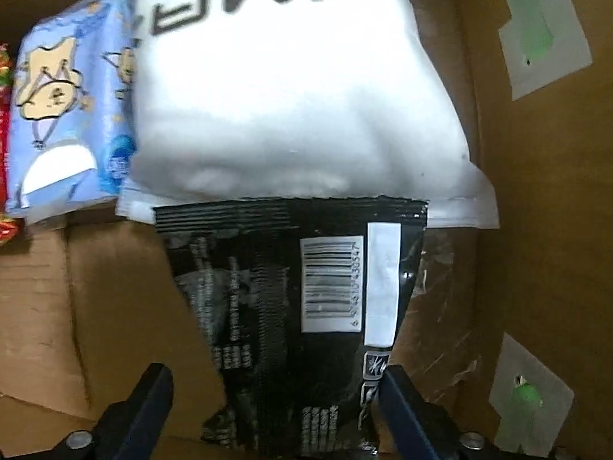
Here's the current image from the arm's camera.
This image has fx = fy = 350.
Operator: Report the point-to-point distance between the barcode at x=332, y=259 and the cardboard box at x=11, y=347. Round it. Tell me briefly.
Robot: Straight line: 21 cm.
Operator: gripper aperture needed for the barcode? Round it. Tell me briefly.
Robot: About 2 cm, judging by the image.
